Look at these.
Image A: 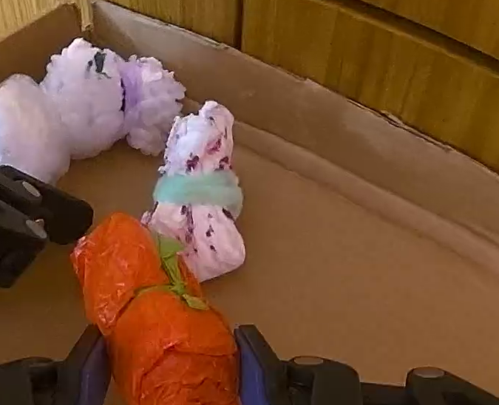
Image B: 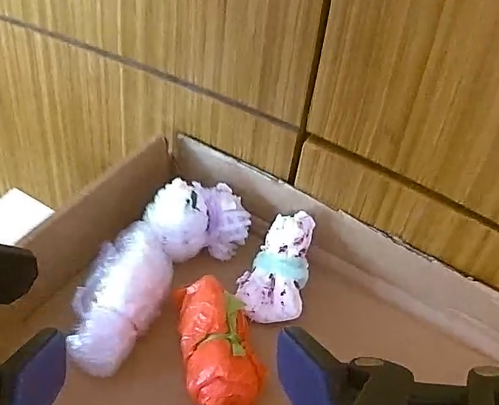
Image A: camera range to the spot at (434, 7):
0.186 m.
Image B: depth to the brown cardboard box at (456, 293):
0.315 m.
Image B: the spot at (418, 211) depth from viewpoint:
0.332 m.
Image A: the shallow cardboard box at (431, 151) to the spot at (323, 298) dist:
0.070 m.
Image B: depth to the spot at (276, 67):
0.324 m.
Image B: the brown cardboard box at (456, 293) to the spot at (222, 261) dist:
0.150 m.
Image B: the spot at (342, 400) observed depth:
0.096 m.
